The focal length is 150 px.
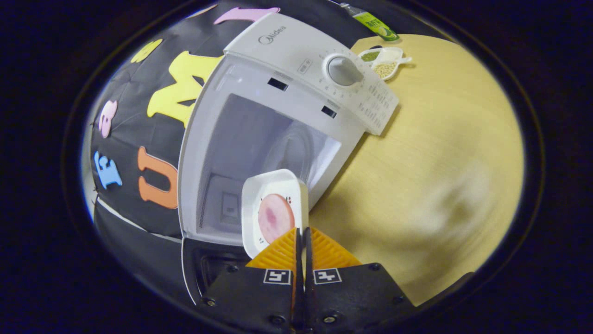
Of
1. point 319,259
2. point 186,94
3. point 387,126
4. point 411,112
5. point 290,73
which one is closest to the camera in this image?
point 319,259

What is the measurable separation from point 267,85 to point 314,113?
71mm

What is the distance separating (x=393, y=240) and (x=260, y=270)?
18.1cm

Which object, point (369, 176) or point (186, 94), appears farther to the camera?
point (186, 94)

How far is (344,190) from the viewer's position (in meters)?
0.254

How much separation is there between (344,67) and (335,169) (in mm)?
181

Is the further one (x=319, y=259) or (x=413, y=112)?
(x=413, y=112)

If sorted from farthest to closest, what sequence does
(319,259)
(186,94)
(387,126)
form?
(186,94)
(387,126)
(319,259)

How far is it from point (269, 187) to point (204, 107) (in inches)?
5.97

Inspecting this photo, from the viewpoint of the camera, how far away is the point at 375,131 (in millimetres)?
191

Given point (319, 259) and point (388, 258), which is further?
point (388, 258)

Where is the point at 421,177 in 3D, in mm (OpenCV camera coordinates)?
(162, 11, 144)

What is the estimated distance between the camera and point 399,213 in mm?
159

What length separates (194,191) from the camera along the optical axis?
0.176 meters

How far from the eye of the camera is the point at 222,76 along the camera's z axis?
10.9cm

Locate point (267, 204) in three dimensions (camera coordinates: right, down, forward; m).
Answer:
(-0.043, 0.055, 0.201)

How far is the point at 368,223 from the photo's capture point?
195mm

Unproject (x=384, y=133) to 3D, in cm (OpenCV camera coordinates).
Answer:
(14.3, -6.7, 20.9)

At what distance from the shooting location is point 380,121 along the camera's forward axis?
17.8cm

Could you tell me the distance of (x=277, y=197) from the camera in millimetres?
184

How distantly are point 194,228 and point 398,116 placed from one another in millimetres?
428

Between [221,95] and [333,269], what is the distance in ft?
0.630

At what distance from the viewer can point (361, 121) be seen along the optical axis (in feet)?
0.576
